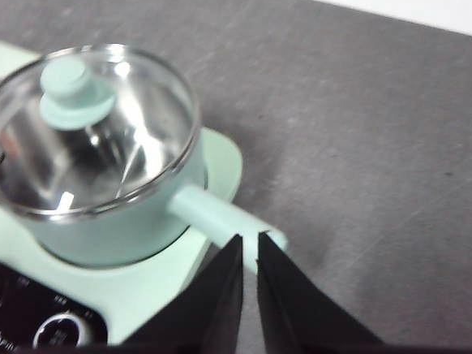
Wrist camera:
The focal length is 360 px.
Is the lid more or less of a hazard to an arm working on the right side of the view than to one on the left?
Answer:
less
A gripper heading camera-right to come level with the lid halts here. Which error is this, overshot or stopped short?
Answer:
overshot
